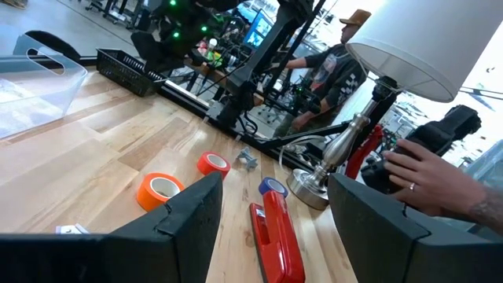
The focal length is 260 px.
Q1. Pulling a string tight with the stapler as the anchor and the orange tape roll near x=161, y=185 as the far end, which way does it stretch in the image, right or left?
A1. left

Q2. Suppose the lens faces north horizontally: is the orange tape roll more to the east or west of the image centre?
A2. west

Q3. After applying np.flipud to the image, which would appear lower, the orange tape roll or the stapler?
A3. the orange tape roll

